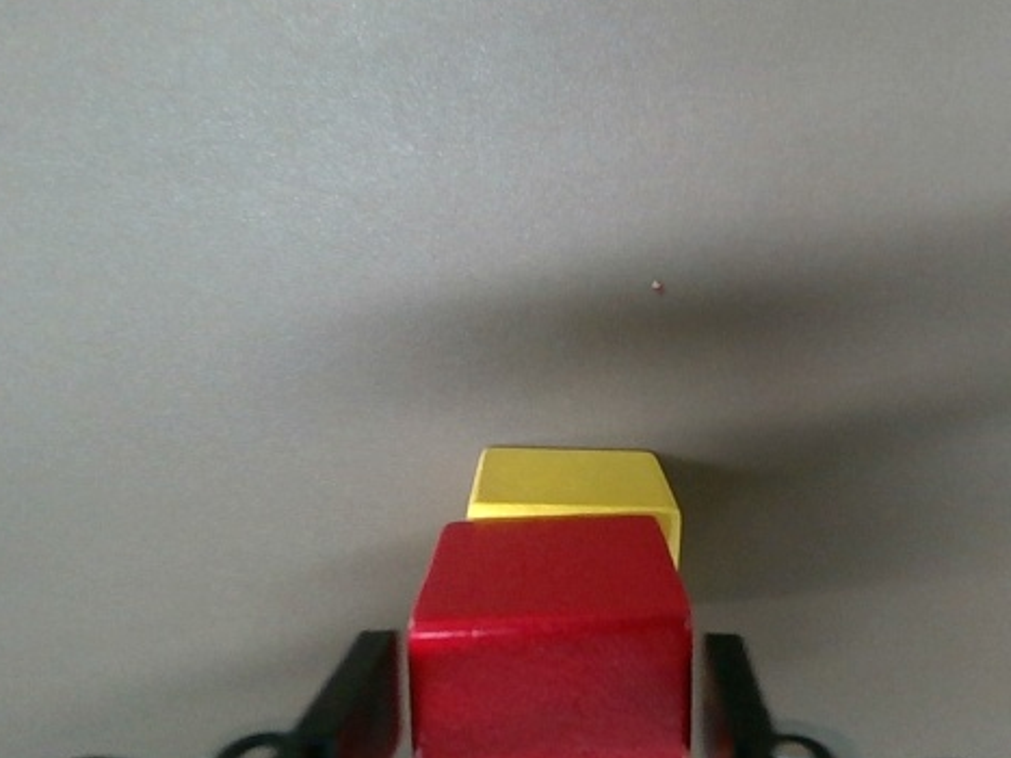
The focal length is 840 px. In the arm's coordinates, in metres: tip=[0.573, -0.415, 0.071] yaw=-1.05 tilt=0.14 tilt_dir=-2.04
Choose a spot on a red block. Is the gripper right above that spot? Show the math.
Red block: at (548, 696)
Spot straight below the gripper: (549, 675)
Offset right in the image ≈ 0.000 m
Offset up in the image ≈ 0.008 m (as if seen from straight overhead; perspective puts the point's pixel below the landing spot)
Image right, in the arm's axes = (cos(yaw), sin(yaw)) = (cos(-1.05), sin(-1.05)) = (0.498, -0.867)
Image up, in the arm's axes = (-sin(yaw), cos(yaw)) = (0.867, 0.498)
Move = offset right × image right + offset up × image up = 0.000 × (0.498, -0.867) + 0.008 × (0.867, 0.498) = (0.007, 0.004) m
New position = tip + move = (0.573, -0.415) + (0.007, 0.004) = (0.580, -0.411) m
Length of the move = √(0.007² + 0.004²) = 0.008 m
Lined up (within 0.02 m)? 0.008 < 0.02, so yes
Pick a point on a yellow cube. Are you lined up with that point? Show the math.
Yellow cube: at (572, 479)
Spot straight below the gripper: (549, 675)
Offset right in the image ≈ 0.007 m
Offset up in the image ≈ 0.021 m
Image right, in the arm's axes = (cos(yaw), sin(yaw)) = (cos(-1.05), sin(-1.05)) = (0.498, -0.867)
Image up, in the arm's axes = (-sin(yaw), cos(yaw)) = (0.867, 0.498)
Move = offset right × image right + offset up × image up = 0.007 × (0.498, -0.867) + 0.021 × (0.867, 0.498) = (0.022, 0.004) m
New position = tip + move = (0.573, -0.415) + (0.022, 0.004) = (0.595, -0.411) m
Length of the move = √(0.022² + 0.004²) = 0.022 m
Lined up (within 0.02 m)? 0.022 ≥ 0.02, so no
